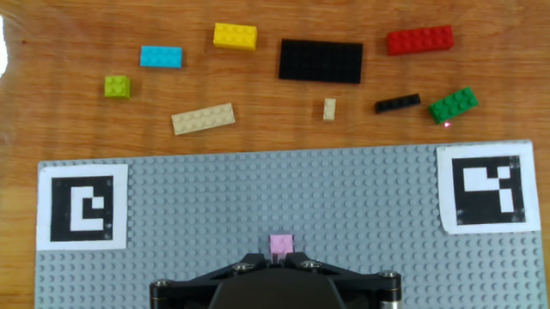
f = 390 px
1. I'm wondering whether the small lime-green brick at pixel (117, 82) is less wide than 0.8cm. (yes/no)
no
